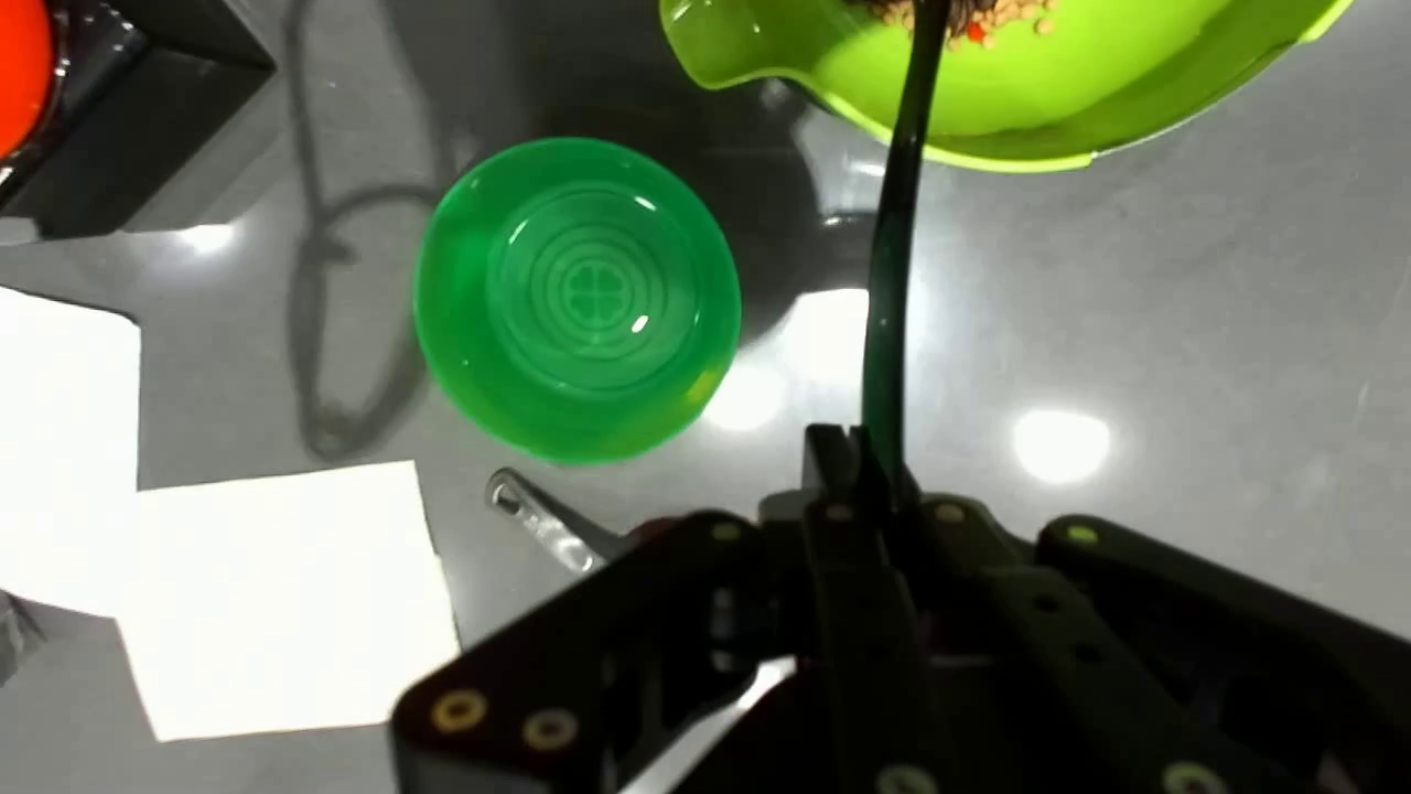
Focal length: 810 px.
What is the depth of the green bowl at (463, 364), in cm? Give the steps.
True span ~ 11.9 cm
Opposite edges: (428, 226), (725, 375)
Span in the image = sqrt((725 - 428)**2 + (375 - 226)**2) = 332 px
Distance = focal length * true span / span in the image = 810 * 11.9 / 332 = 29.0 cm
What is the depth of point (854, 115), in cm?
23.5
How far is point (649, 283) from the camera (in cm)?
33.6
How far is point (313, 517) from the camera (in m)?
0.376
